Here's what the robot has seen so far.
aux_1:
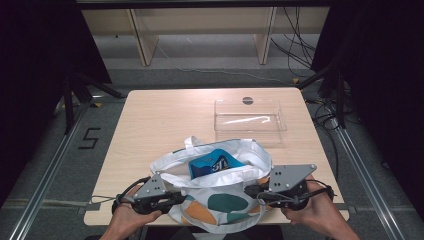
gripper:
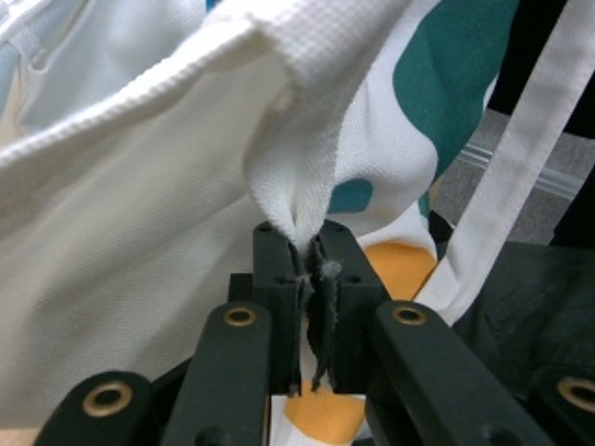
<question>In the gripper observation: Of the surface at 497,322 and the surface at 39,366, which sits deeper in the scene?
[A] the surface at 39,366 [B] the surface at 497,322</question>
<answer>[B] the surface at 497,322</answer>
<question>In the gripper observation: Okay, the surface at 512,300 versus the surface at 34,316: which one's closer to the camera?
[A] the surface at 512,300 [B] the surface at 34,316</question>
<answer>[B] the surface at 34,316</answer>
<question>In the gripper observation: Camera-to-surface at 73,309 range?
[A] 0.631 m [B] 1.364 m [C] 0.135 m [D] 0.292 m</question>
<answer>[C] 0.135 m</answer>
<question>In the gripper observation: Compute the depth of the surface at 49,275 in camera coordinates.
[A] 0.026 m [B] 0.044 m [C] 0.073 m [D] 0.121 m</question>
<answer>[D] 0.121 m</answer>
